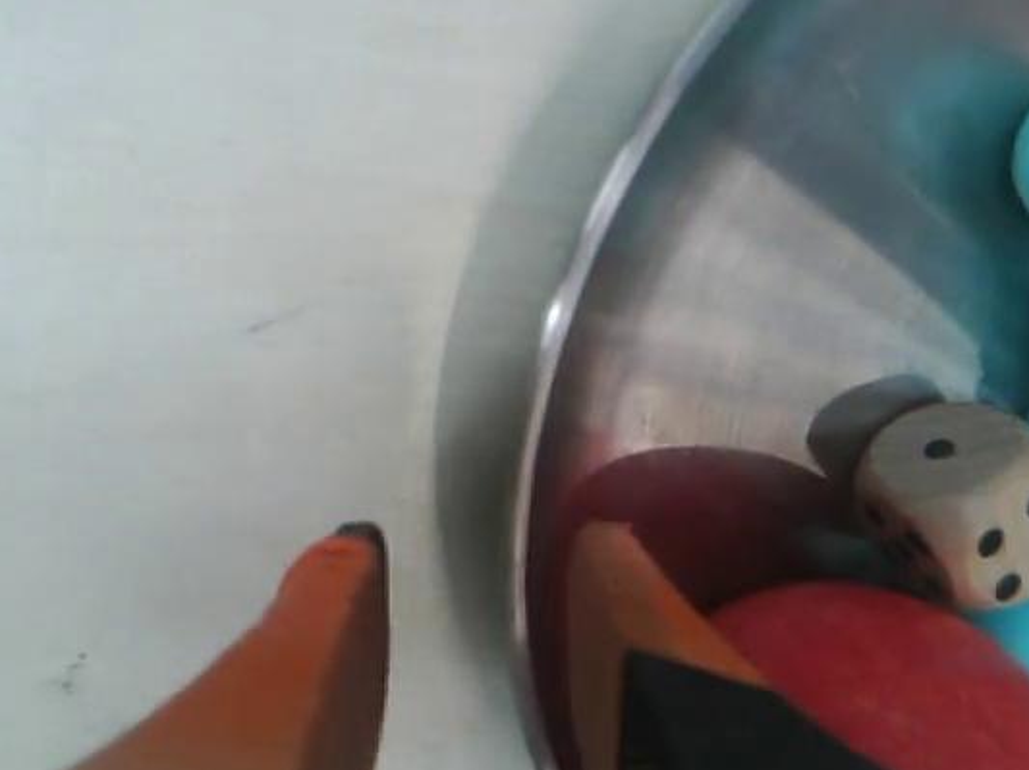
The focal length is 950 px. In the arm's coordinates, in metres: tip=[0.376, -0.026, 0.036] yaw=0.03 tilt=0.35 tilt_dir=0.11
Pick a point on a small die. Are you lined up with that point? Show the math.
Small die: pixel (970, 498)
Spot straight below the gripper: (383, 431)
Gap right in the picture ≈ 0.080 m
Gap up in the picture ≈ -0.001 m
Picture right, in the arm's axes = (cos(yaw), sin(yaw)) = (cos(0.03), sin(0.03)) = (1.000, 0.030)
Picture up, in the arm's axes = (-sin(yaw), cos(yaw)) = (-0.030, 1.000)
Move = gap right × picture right + gap up × picture up = 0.080 × (1.000, 0.030) + (-0.001) × (-0.030, 1.000) = (0.080, 0.001) m
New position = tip + move = (0.376, -0.026) + (0.080, 0.001) = (0.456, -0.025) m
Length of the move = √(0.080² + 0.001²) = 0.080 m
Lined up (within 0.02 m)? 0.080 ≥ 0.02, so no
